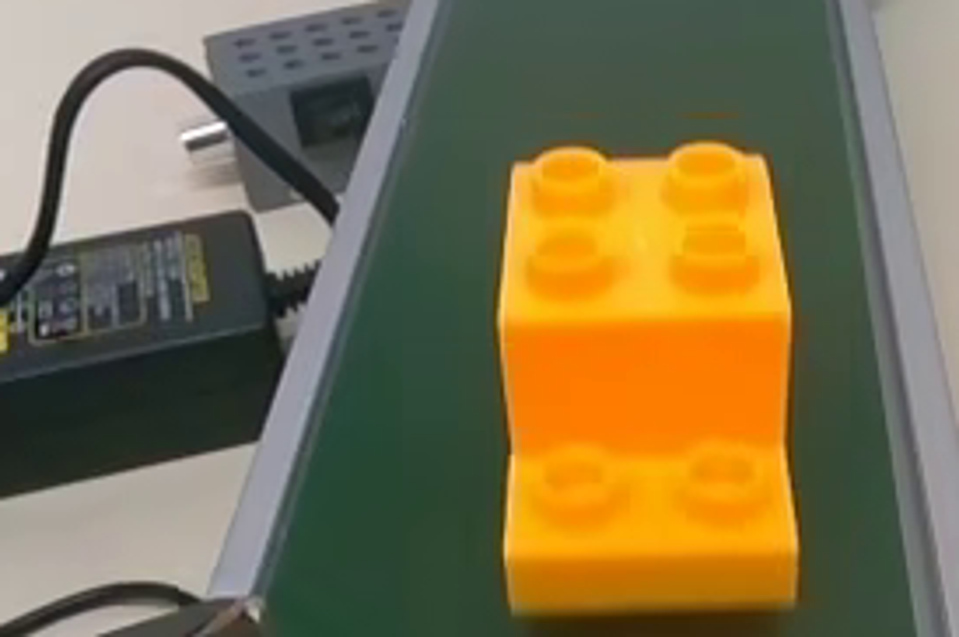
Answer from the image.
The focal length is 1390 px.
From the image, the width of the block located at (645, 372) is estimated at 0.032 meters.
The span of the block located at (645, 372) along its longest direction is 0.054 meters.
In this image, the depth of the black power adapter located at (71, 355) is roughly 0.294 meters.
